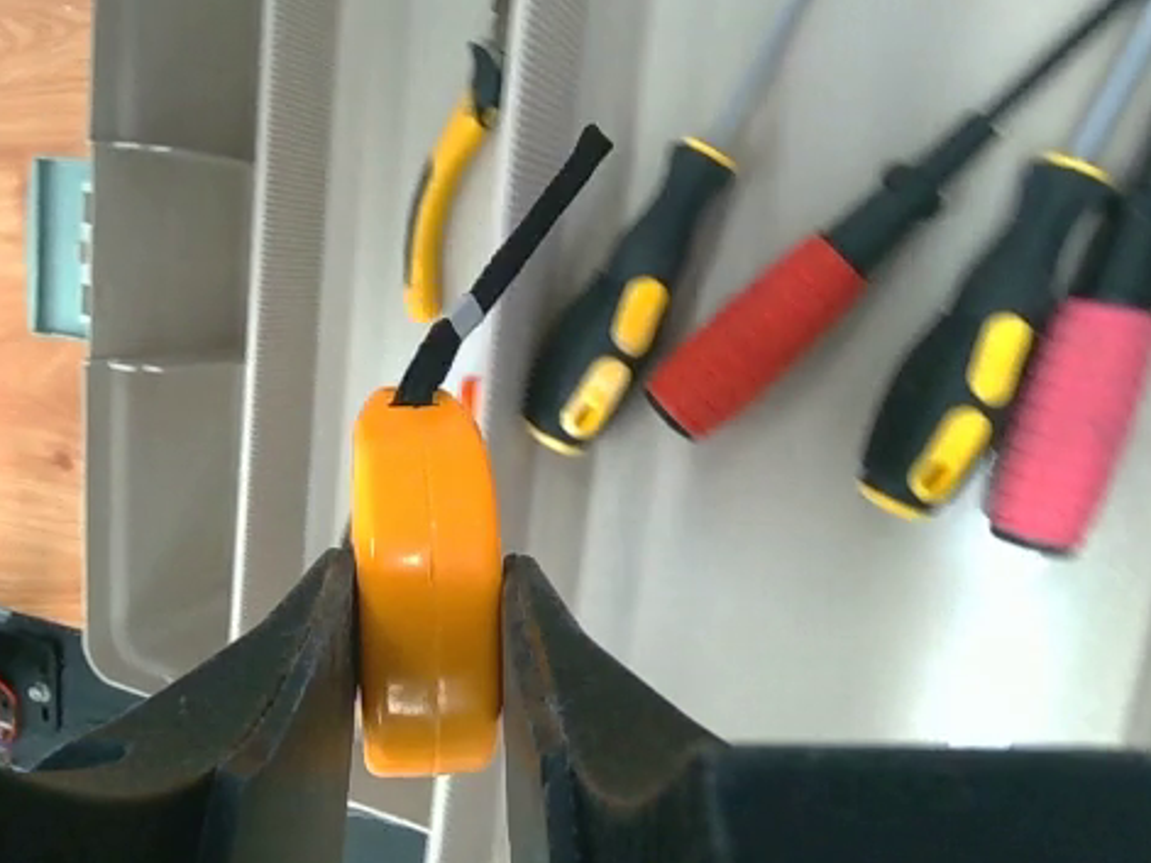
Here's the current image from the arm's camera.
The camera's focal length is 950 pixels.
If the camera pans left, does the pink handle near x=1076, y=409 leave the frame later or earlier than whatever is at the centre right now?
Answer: earlier
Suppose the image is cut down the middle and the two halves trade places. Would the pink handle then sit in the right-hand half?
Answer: no
